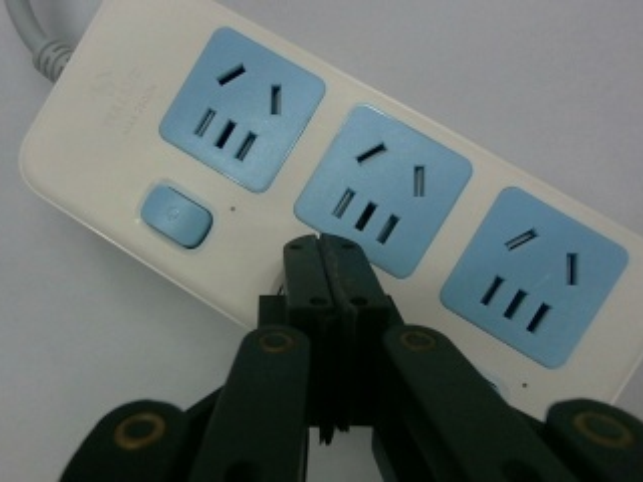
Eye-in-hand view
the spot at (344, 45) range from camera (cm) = 14.4
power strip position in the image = (87, 111)
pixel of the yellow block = Not in the image
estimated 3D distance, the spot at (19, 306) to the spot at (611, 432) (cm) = 16.3
